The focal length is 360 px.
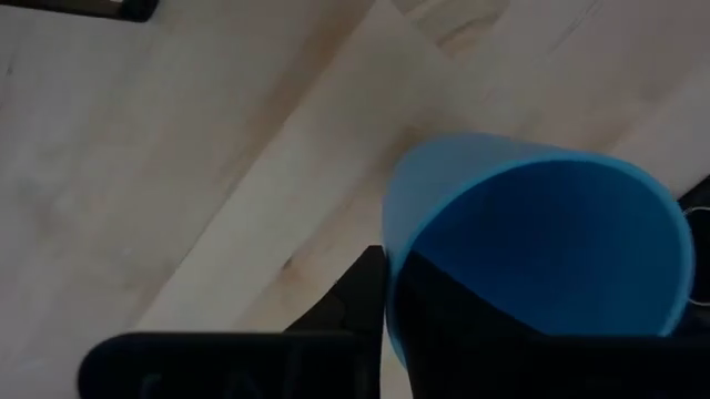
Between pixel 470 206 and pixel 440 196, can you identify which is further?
pixel 470 206

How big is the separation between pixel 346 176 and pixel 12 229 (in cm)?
17.8

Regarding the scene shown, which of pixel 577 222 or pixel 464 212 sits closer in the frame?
pixel 577 222

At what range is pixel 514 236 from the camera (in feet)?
0.511

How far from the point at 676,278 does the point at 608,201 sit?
0.027 m

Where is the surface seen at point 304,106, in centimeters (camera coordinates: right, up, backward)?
(-2.5, 4.6, -17.0)

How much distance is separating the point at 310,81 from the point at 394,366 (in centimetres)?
19.4

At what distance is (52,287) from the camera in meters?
0.203

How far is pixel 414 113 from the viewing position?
0.175 m

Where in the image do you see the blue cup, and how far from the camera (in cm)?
(544, 244), 14.0 cm

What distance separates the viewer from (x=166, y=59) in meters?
0.159

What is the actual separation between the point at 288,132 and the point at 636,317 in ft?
0.494

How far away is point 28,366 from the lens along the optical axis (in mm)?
224

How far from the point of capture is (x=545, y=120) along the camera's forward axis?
0.180 m

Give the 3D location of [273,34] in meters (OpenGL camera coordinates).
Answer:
(-0.037, 0.074, -0.157)

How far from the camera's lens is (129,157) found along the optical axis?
17.5 cm

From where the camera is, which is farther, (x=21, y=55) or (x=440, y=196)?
(x=21, y=55)

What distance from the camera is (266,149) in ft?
0.583
